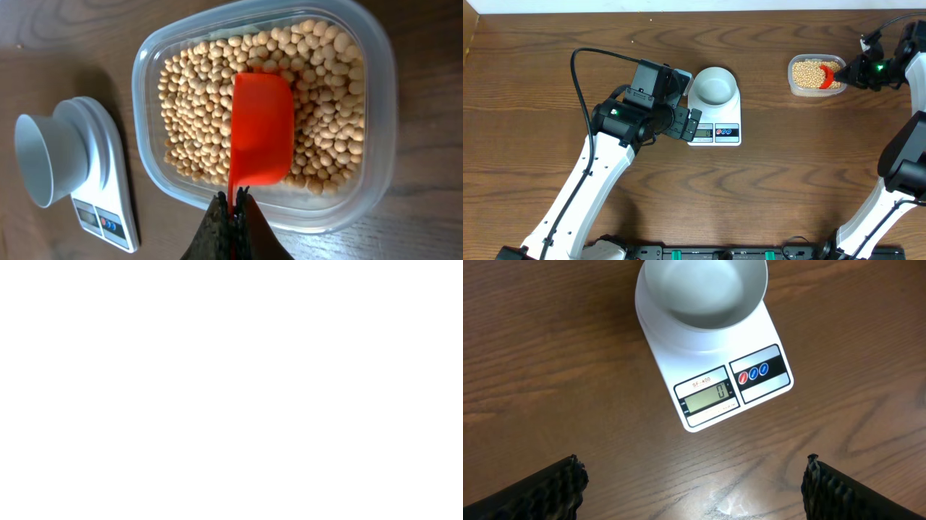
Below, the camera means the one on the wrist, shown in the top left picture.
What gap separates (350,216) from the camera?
11.2cm

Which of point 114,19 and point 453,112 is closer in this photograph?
point 453,112

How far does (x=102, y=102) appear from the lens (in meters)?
0.343

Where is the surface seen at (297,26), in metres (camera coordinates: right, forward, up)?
(0.032, 0.118, 0.051)

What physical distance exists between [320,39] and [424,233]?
0.138m

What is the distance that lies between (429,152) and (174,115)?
0.168 meters

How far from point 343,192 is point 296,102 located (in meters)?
0.050

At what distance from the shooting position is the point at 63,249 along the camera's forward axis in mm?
527

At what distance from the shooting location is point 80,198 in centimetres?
38.2

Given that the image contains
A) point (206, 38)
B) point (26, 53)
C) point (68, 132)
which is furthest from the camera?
point (26, 53)

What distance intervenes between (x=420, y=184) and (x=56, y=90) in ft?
1.699

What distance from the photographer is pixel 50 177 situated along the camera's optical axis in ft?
1.123

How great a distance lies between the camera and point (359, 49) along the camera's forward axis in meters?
0.104

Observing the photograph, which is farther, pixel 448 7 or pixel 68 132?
pixel 68 132

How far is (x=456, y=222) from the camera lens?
0.145 meters

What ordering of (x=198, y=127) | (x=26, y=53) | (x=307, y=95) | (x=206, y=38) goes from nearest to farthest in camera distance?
(x=307, y=95) < (x=206, y=38) < (x=198, y=127) < (x=26, y=53)

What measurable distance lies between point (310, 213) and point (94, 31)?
1.156 ft

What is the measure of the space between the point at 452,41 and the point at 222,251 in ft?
0.531

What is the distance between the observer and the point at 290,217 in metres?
0.130

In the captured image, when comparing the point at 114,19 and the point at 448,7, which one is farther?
the point at 114,19

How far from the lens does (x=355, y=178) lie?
0.114 meters

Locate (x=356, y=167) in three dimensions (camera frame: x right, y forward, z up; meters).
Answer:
(0.060, 0.118, -0.018)

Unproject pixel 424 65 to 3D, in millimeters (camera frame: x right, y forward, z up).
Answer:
(111, 141, 38)
